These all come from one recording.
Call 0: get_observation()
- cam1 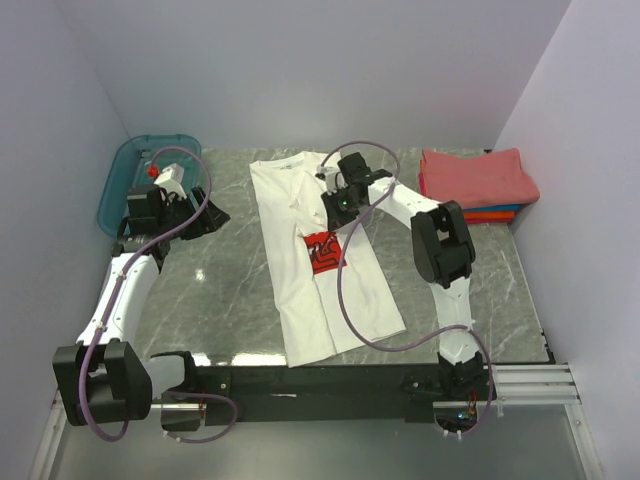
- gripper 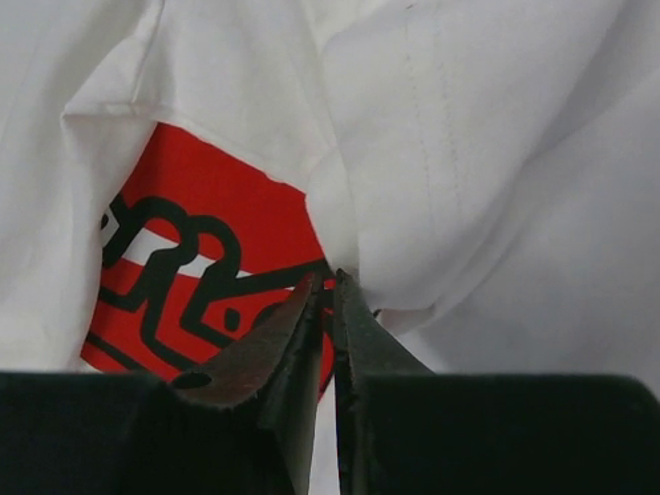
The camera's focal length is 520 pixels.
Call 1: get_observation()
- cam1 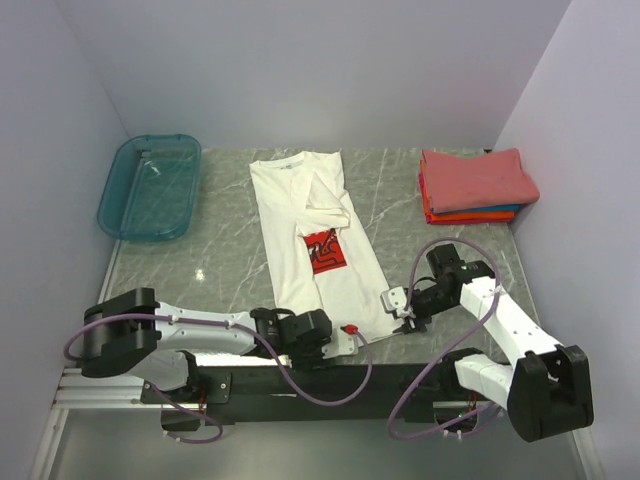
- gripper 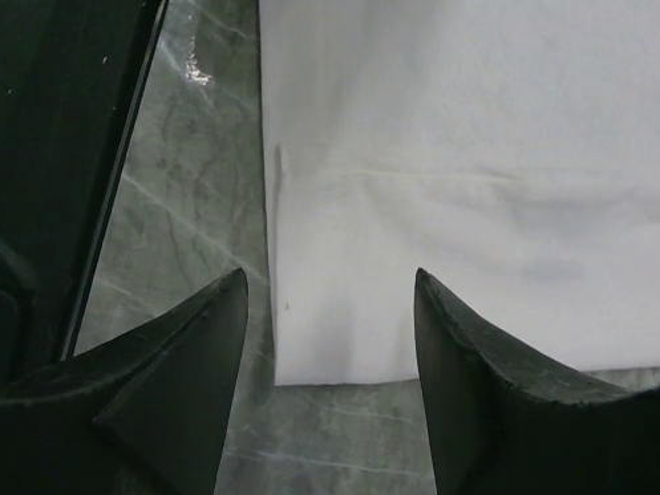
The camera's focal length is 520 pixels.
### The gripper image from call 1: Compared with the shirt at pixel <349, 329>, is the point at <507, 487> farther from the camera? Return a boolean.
false

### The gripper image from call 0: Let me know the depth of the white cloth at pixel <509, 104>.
~0.119 m

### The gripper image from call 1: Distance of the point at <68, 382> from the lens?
~0.075 m

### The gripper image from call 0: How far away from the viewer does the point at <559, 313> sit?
~0.149 m

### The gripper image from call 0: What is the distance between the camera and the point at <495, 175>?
~0.127 m

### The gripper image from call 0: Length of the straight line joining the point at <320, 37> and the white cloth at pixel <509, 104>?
~0.052 m

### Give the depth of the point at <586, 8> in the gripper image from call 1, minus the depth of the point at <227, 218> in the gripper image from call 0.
0.035 m

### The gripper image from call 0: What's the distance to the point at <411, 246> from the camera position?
~0.137 m

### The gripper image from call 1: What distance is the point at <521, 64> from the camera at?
~0.211 m

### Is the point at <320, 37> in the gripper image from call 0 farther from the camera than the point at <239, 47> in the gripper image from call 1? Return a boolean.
false

